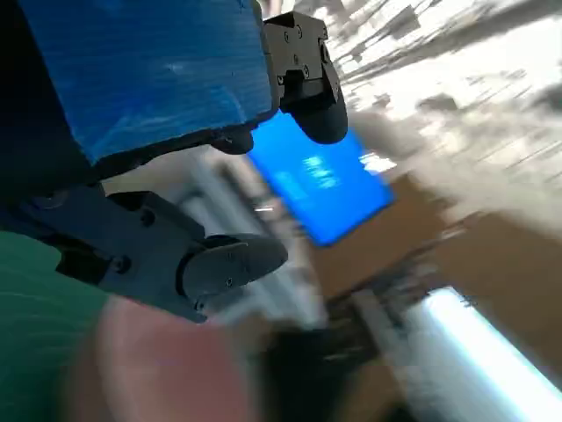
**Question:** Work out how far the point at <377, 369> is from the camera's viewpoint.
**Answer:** 9.0 feet

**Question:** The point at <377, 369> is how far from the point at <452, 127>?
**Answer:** 9.7 feet

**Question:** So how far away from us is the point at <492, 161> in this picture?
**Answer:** 12.8 feet

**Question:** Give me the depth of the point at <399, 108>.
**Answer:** 13.8 feet

